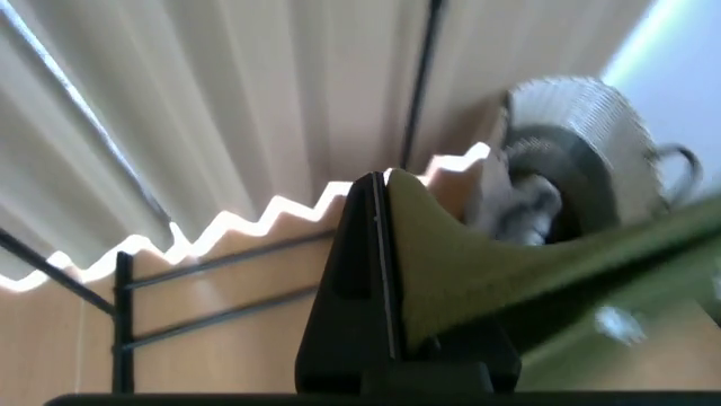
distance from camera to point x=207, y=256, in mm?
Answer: 1054
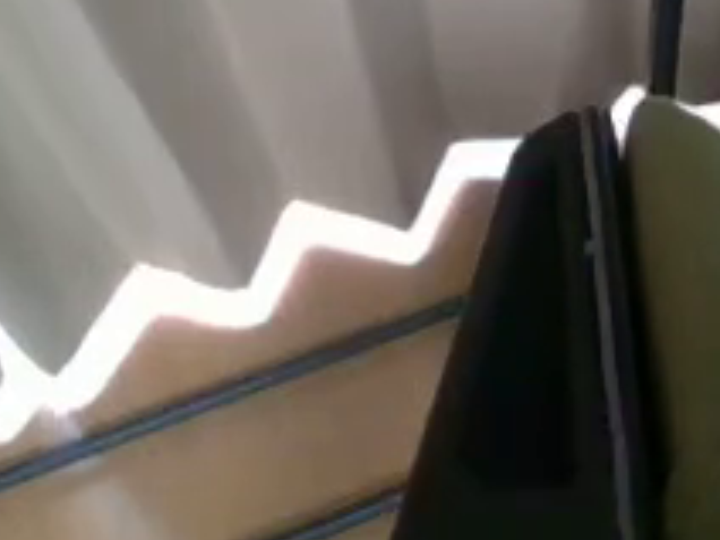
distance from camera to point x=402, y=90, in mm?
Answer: 985
